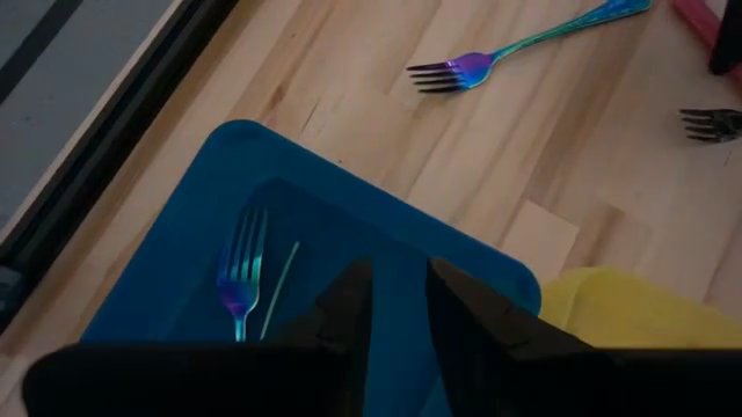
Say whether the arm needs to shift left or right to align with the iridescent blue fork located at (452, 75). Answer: Going by the photo, right.
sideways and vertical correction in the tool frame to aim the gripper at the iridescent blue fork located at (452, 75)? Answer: Shift 4.5 cm right and 5.6 cm up.
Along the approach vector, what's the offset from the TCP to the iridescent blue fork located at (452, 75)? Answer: Looks like 18.7 cm.
